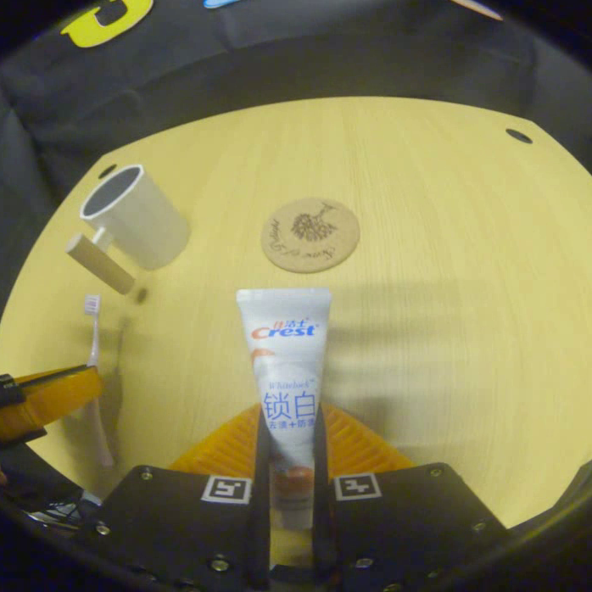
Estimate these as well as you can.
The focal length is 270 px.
<question>Not the length, the width: how wide is the round coaster located at (312, 228)? (Unit: centimeters)</question>
<answer>Around 8.9 cm, I'd say.</answer>
<question>how far is it the toothpaste located at (286, 313) to the white cup located at (131, 215)
(Unit: centimeters)</question>
<answer>Estimated: 17.9 cm.</answer>
<question>From where this photo was taken, how far away is the round coaster located at (312, 228)? (Unit: centimeters)</question>
<answer>Its depth is about 24.1 cm.</answer>
